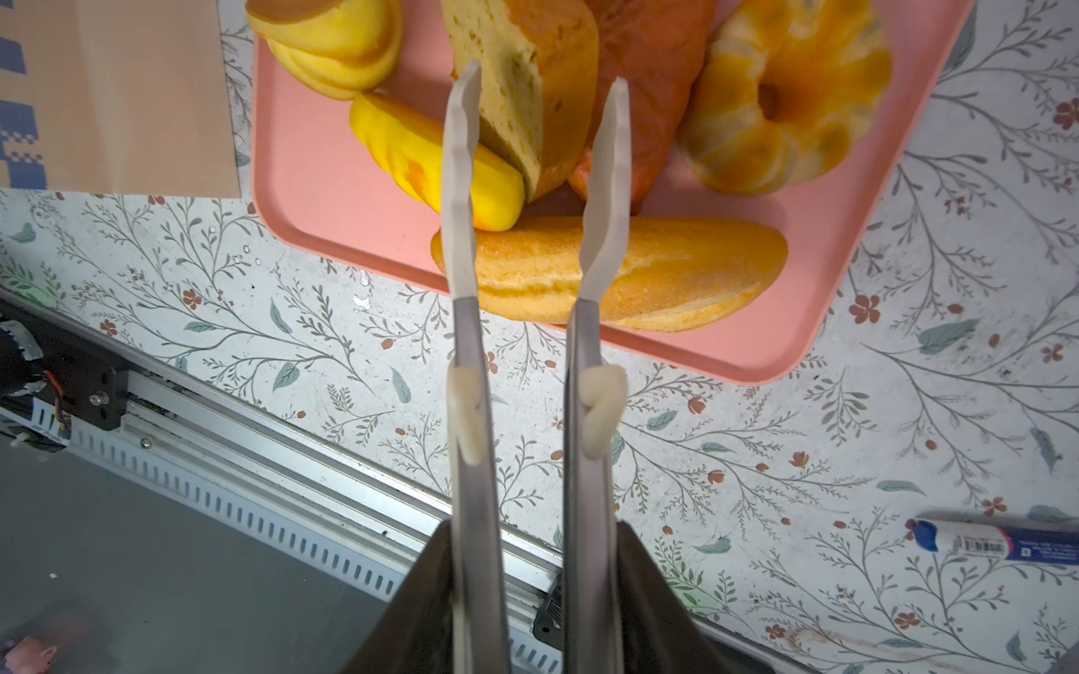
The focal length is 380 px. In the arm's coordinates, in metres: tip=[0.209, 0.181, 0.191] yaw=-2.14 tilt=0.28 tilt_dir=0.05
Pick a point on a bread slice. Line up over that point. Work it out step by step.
Bread slice: pixel (534, 40)
Spot straight below the gripper: (532, 543)
Gap right in the picture ≈ -0.010 m
Gap up in the picture ≈ 0.128 m
Picture right, in the arm's axes = (cos(yaw), sin(yaw)) = (cos(-2.14), sin(-2.14)) = (-0.539, -0.842)
Picture up, in the arm's axes = (-sin(yaw), cos(yaw)) = (0.842, -0.539)
Move = gap right × picture right + gap up × picture up = -0.010 × (-0.539, -0.842) + 0.128 × (0.842, -0.539) = (0.113, -0.061) m
Goal = tip + move = (0.209, 0.181) + (0.113, -0.061) = (0.322, 0.120) m
Length of the move = √(0.113² + (-0.061)²) = 0.128 m
Lined up already (within 0.02 m)? 0.128 ≥ 0.02, so no
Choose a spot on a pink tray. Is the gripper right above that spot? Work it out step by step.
Pink tray: pixel (331, 204)
Spot straight below the gripper: (532, 543)
Gap right in the picture ≈ -0.169 m
Gap up in the picture ≈ 0.086 m
Picture right, in the arm's axes = (cos(yaw), sin(yaw)) = (cos(-2.14), sin(-2.14)) = (-0.539, -0.842)
Picture up, in the arm's axes = (-sin(yaw), cos(yaw)) = (0.842, -0.539)
Move = gap right × picture right + gap up × picture up = -0.169 × (-0.539, -0.842) + 0.086 × (0.842, -0.539) = (0.164, 0.096) m
Goal = tip + move = (0.209, 0.181) + (0.164, 0.096) = (0.373, 0.277) m
Length of the move = √(0.164² + 0.096²) = 0.190 m
Lined up (within 0.02 m)? 0.190 ≥ 0.02, so no
